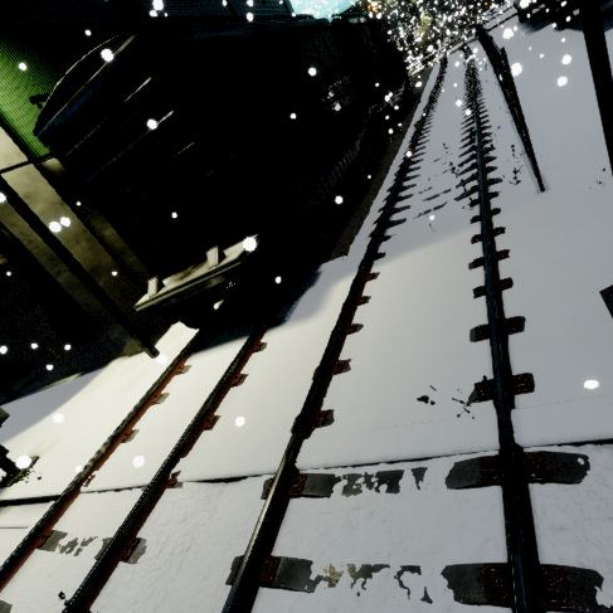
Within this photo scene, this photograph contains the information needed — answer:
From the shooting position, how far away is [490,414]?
10.7 ft

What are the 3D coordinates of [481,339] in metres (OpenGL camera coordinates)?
(1.83, -0.35, -4.12)

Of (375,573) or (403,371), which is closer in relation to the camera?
(375,573)

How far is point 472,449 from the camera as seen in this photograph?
10.2ft

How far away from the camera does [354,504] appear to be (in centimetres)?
337

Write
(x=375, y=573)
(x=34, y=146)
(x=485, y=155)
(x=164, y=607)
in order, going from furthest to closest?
1. (x=34, y=146)
2. (x=485, y=155)
3. (x=164, y=607)
4. (x=375, y=573)

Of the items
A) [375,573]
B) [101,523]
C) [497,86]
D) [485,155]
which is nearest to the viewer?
[375,573]

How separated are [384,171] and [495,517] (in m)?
12.8

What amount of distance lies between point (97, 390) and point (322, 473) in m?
8.24

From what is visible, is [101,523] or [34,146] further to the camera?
[34,146]

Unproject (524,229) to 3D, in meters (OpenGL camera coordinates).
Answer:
(3.02, 1.05, -5.51)

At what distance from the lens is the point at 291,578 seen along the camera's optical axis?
309cm

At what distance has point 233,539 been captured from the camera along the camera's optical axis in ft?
12.3

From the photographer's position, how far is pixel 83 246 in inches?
393

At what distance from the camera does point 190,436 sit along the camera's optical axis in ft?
18.2

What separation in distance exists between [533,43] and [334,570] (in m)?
28.0

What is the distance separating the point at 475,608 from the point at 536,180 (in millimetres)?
6451

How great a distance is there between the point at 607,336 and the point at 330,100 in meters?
11.7

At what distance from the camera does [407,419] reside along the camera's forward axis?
12.4 feet

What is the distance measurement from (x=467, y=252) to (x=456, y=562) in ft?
14.2

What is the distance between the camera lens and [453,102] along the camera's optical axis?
17440mm

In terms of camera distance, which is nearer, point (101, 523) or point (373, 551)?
point (373, 551)

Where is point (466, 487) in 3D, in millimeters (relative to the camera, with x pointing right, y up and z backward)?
(1207, -1369, -2928)
